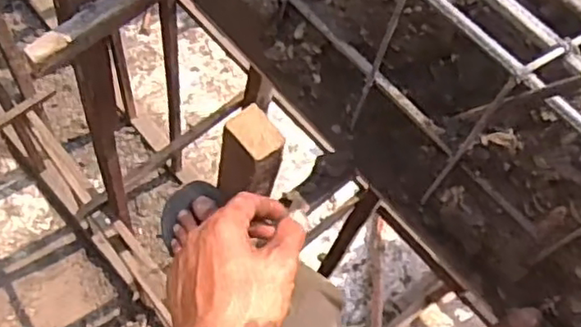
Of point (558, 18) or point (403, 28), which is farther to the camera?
point (403, 28)

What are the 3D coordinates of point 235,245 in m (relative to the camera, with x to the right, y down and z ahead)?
(-0.038, 0.056, 0.446)

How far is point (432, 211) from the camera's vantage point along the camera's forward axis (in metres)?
0.941

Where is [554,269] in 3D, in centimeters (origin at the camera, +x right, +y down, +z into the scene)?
(31.0, 12.4, 82.4)

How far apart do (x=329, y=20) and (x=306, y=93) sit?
15.0 centimetres

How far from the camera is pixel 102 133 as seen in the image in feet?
4.874

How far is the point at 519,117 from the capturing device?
0.791m

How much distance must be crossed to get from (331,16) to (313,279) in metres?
0.496

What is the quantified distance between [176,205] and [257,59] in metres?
0.281

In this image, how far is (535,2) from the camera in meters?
0.755

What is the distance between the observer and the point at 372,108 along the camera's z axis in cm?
93.6

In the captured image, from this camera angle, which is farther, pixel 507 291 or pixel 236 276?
pixel 507 291

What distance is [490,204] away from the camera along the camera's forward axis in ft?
2.781

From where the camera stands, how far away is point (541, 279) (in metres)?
0.862

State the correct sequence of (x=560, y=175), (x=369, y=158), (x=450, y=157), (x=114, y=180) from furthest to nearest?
(x=114, y=180)
(x=369, y=158)
(x=450, y=157)
(x=560, y=175)

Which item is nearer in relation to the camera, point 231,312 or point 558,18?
point 231,312

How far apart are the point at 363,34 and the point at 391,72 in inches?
2.62

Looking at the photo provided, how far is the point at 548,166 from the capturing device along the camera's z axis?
2.437 feet

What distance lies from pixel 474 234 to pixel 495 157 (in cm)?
14.4

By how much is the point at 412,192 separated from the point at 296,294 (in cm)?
52.4

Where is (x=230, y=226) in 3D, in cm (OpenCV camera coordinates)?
(-4.3, 4.4, 46.1)

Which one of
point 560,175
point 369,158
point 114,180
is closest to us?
point 560,175

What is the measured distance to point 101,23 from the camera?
1.065 metres
